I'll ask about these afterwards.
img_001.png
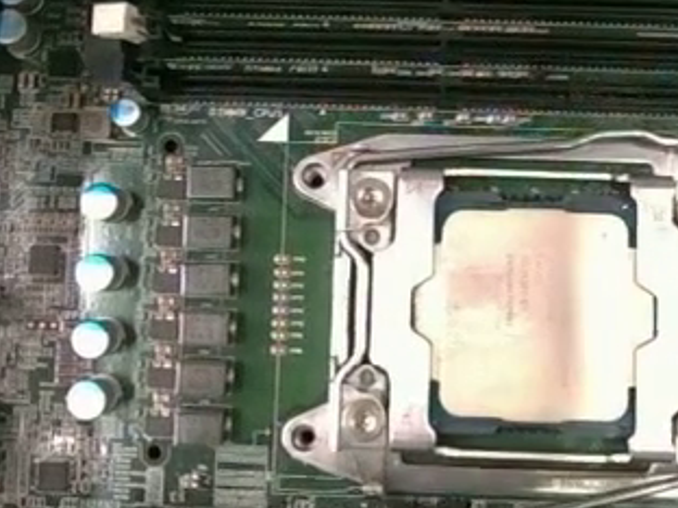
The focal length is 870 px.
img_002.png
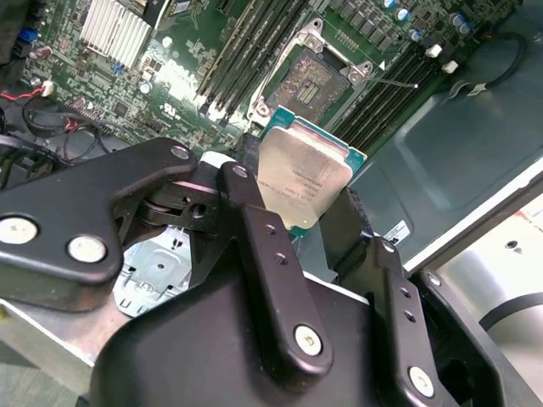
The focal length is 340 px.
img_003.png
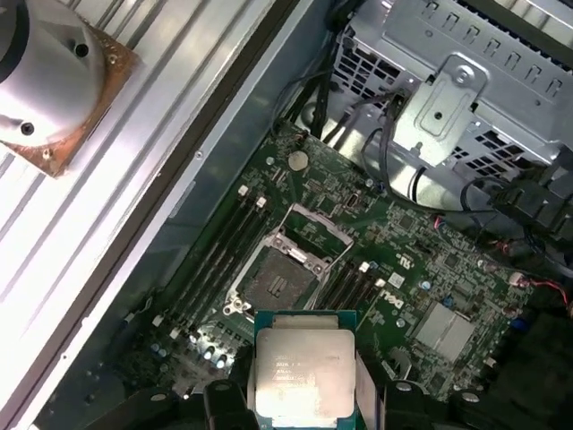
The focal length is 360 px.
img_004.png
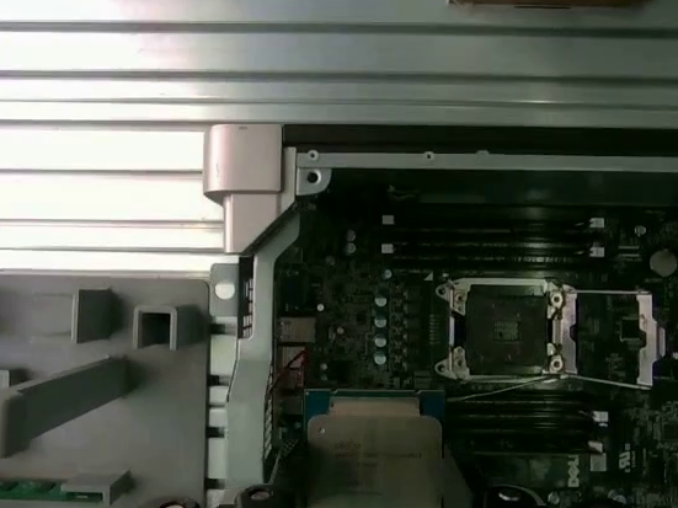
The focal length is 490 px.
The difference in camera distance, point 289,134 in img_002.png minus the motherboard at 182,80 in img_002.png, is -160 mm.
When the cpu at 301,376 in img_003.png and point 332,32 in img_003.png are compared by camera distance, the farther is point 332,32 in img_003.png.
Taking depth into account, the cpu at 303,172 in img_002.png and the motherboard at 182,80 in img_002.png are 200 mm apart.
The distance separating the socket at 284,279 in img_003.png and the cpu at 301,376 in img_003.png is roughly 198 mm.
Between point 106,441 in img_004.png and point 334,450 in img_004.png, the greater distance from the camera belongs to point 106,441 in img_004.png.
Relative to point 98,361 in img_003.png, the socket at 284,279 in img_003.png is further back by 62 mm.
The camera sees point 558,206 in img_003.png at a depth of 276 mm.
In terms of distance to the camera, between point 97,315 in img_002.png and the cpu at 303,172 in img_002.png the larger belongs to the cpu at 303,172 in img_002.png.
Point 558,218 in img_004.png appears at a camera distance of 354 mm.
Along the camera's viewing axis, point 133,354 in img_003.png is 345 mm out.
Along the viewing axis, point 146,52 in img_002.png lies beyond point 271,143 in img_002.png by 145 mm.
